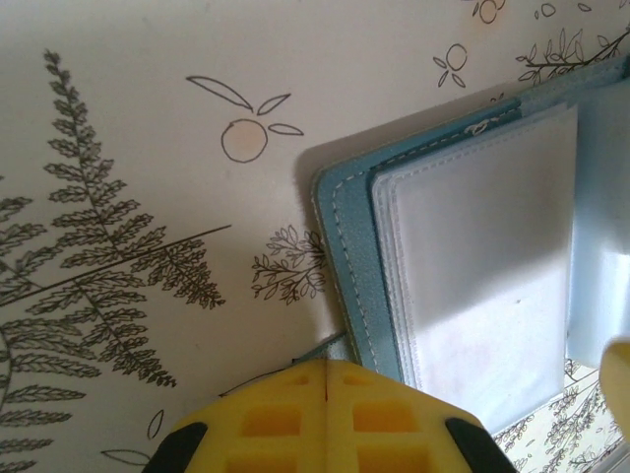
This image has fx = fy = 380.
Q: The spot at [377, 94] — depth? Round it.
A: Measured from the camera, the spot at [377, 94] is 8 cm away.
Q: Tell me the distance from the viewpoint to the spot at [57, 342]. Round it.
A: The spot at [57, 342] sits 7 cm from the camera.
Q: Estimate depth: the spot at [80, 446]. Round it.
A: From the viewpoint of this photo, the spot at [80, 446] is 7 cm away.
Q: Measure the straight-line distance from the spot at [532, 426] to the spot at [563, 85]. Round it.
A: The segment joining the spot at [532, 426] and the spot at [563, 85] has a length of 13 cm.
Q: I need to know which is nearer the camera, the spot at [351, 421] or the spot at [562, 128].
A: In the comparison between the spot at [351, 421] and the spot at [562, 128], the closer to the camera is the spot at [351, 421].
